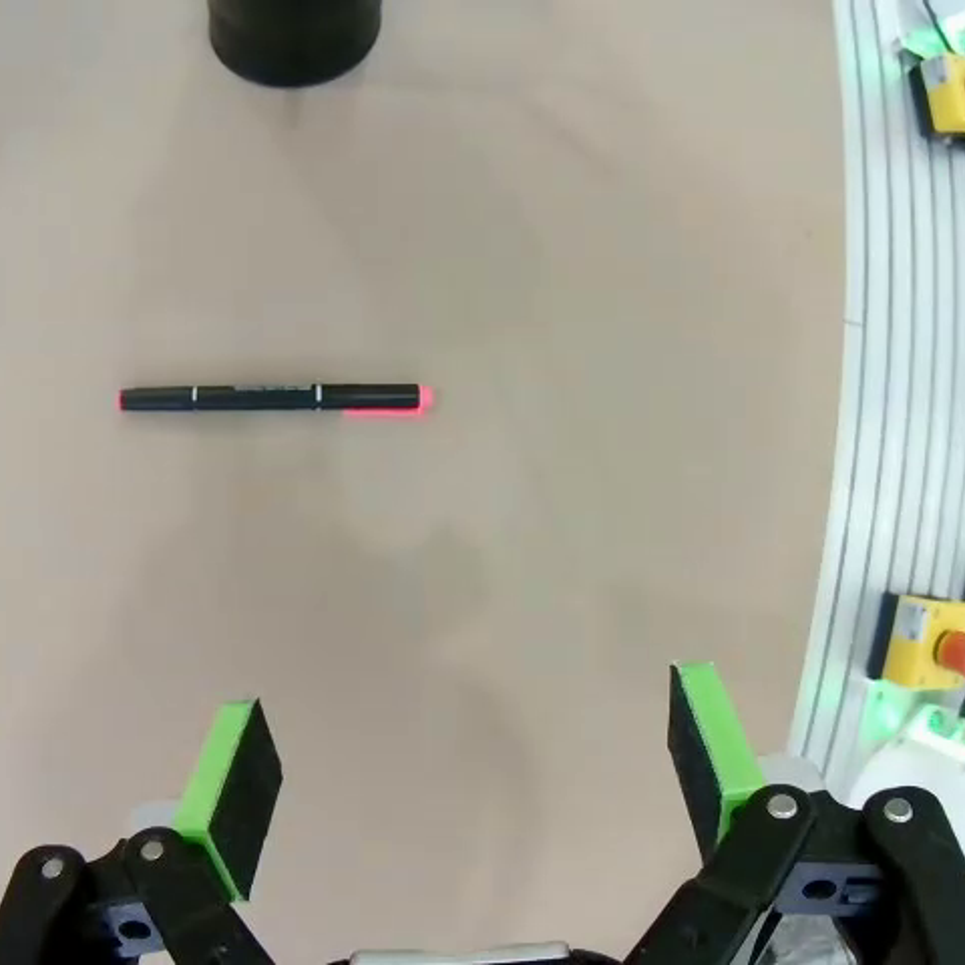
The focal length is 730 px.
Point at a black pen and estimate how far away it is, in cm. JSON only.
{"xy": [356, 401], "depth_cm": 30.3}
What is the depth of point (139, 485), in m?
0.294
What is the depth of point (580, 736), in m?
0.349
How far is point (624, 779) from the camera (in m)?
0.357
